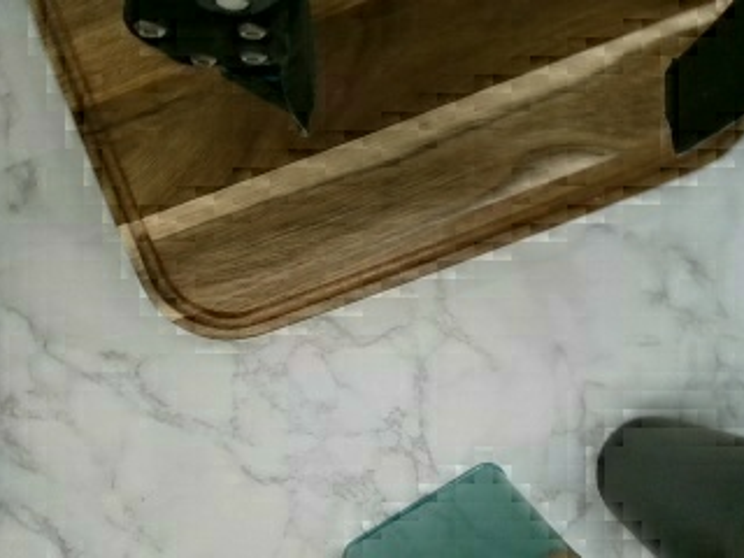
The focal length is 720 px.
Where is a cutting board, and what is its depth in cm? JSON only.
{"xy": [489, 131], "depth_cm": 42.2}
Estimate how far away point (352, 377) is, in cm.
43.6
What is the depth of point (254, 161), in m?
0.421
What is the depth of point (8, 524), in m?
0.434
